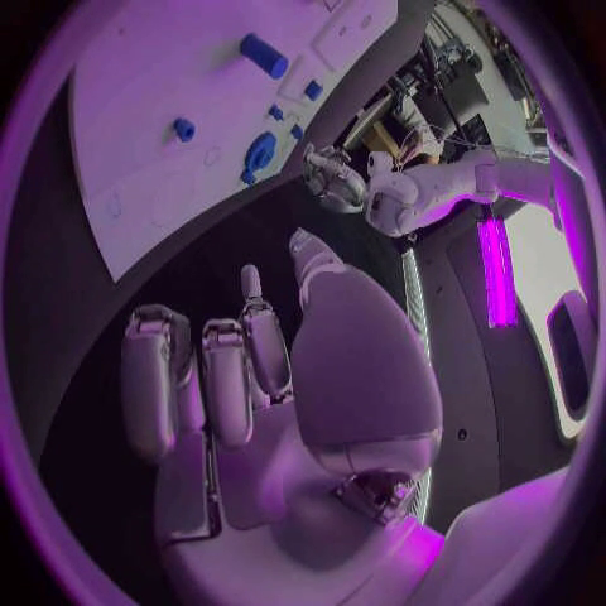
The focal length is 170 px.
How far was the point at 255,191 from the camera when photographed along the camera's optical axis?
0.369 meters

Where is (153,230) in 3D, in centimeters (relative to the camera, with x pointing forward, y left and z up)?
(14.8, 16.9, 6.8)

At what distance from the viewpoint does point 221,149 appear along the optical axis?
0.527ft

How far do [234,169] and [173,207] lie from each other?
0.106 metres

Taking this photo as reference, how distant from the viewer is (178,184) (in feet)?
0.459

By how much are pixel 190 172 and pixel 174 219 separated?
5.7 centimetres

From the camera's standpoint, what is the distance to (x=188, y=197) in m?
0.172

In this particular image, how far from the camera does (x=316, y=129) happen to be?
1.124 feet

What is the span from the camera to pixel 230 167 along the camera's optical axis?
0.670 ft

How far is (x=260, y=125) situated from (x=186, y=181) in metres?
0.119

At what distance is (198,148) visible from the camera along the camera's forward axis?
0.129 meters

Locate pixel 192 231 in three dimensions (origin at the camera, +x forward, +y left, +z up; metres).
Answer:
(0.250, 0.183, 0.099)

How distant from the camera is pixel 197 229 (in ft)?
0.853

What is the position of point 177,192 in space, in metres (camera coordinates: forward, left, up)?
(0.146, 0.136, 0.099)

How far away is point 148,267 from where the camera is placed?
0.613 ft
